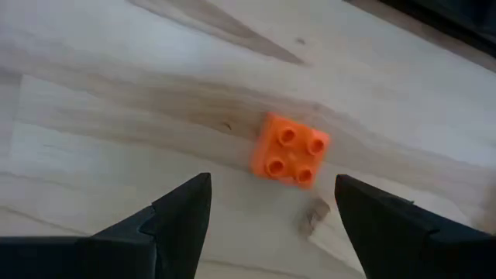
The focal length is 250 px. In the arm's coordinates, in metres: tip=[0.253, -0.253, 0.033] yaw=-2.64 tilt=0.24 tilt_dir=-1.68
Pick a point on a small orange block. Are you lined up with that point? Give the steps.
Small orange block: at (291, 151)
Going straight down, the gripper lands at: (267, 169)
Error right in the image ≈ 0.012 m
Error up in the image ≈ 0.009 m
Image right, in the arm's axes = (cos(yaw), sin(yaw)) = (cos(-2.64), sin(-2.64)) = (-0.877, -0.481)
Image up, in the arm's axes = (-sin(yaw), cos(yaw)) = (0.481, -0.877)
Move = error right × image right + error up × image up = 0.012 × (-0.877, -0.481) + 0.009 × (0.481, -0.877) = (-0.006, -0.014) m
Goal = tip + move = (0.253, -0.253) + (-0.006, -0.014) = (0.247, -0.267) m
Distance to move = √((-0.006)² + (-0.014)²) = 0.015 m
Lined up (within 0.02 m)? 0.015 < 0.02, so yes
